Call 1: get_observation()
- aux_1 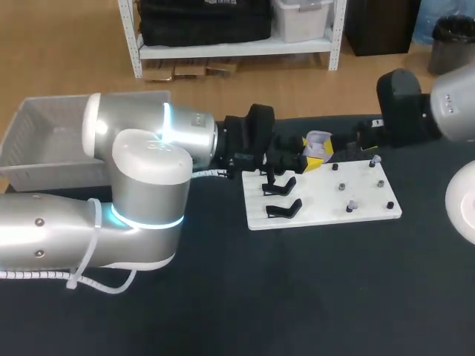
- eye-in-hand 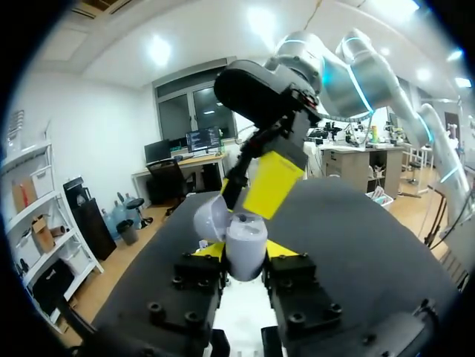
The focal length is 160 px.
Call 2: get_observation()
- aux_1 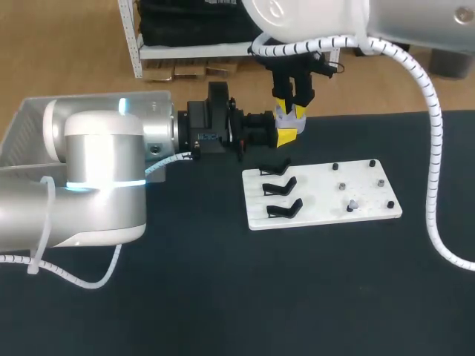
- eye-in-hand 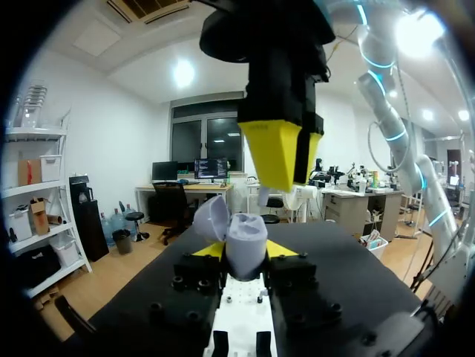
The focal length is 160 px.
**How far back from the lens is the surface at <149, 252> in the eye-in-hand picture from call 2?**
154.8 centimeters.

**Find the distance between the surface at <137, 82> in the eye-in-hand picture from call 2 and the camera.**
173.6 centimeters.

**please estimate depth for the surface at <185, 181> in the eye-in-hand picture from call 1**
181.3 centimeters.

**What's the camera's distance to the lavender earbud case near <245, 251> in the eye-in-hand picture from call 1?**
8.2 centimeters.

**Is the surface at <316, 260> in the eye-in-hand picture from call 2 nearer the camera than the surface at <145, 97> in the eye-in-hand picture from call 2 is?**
Yep.

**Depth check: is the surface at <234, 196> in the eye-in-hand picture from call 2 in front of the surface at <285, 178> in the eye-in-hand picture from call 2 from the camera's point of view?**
Nope.

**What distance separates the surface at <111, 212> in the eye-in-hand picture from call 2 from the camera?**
166.2 centimeters.

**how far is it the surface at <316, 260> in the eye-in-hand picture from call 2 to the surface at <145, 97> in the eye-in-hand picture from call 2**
352.7 centimeters.

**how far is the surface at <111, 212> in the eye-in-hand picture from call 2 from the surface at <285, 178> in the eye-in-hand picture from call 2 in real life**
258.4 centimeters.

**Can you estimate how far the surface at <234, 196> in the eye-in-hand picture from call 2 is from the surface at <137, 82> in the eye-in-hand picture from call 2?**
267.6 centimeters.

